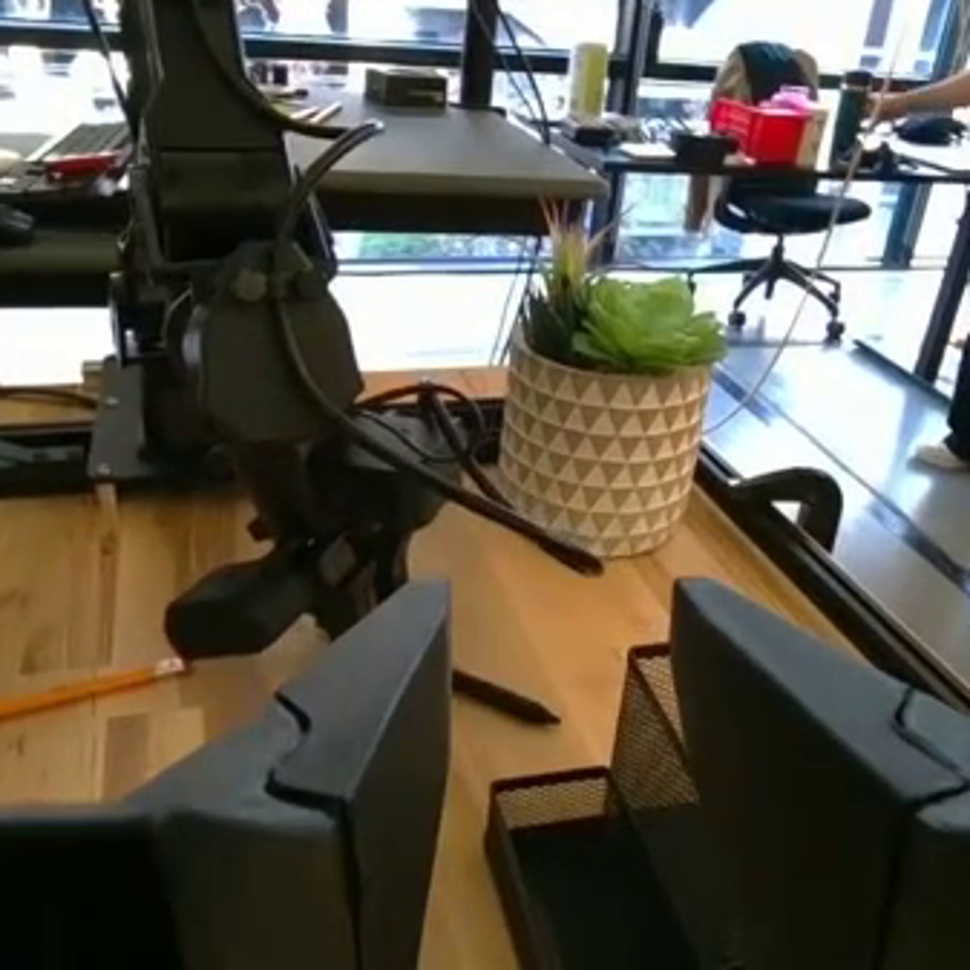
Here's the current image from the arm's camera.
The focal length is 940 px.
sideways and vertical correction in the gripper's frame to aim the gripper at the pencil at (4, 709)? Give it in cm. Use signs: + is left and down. +23.7, +21.0
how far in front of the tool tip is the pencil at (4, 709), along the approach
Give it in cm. 26.9
